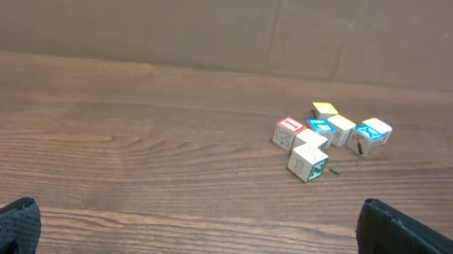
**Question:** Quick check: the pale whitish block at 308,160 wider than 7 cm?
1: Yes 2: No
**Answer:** 2

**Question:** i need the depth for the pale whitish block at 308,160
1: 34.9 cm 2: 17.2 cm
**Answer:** 1

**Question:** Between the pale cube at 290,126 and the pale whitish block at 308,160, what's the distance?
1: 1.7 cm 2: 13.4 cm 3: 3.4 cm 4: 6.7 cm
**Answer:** 4

